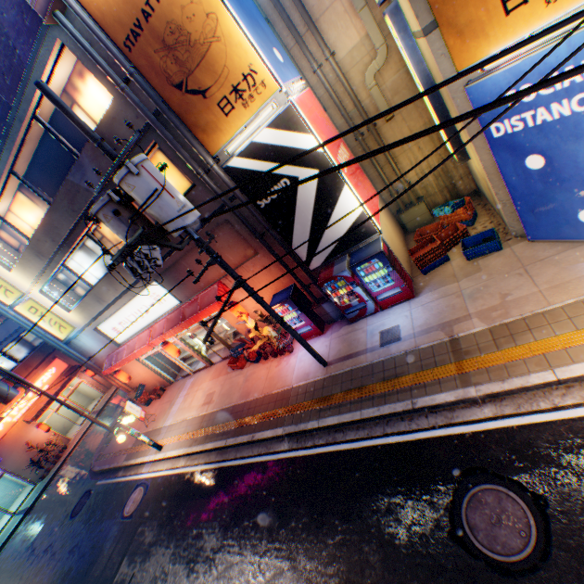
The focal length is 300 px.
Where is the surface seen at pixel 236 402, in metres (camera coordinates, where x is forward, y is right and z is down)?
(11.93, -2.23, 4.47)

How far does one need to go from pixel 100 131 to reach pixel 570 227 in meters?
12.8

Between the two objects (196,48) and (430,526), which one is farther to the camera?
(196,48)

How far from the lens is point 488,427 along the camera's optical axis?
5.83 m

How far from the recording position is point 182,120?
26.6 feet

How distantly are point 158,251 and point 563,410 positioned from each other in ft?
26.9

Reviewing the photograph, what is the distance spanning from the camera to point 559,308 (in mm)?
6334

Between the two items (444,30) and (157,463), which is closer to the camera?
(444,30)

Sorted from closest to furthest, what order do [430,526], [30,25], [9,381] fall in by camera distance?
[430,526]
[30,25]
[9,381]

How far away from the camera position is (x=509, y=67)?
17.9ft

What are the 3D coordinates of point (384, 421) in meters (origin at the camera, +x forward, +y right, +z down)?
(7.36, 2.29, 3.22)

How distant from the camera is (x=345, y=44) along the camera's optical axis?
931 centimetres

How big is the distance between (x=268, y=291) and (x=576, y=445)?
916cm

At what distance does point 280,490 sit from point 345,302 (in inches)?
233

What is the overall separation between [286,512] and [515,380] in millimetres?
6096

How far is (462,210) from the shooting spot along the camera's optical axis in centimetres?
983

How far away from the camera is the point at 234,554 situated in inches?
296

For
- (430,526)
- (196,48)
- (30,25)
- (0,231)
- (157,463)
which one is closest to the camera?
(430,526)

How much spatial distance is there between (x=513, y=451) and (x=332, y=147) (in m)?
8.30

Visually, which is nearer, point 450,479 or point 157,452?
point 450,479

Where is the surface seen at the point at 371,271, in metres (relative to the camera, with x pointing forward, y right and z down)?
(9.29, 2.48, -0.65)

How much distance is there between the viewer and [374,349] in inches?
356

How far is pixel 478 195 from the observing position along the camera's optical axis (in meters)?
11.0
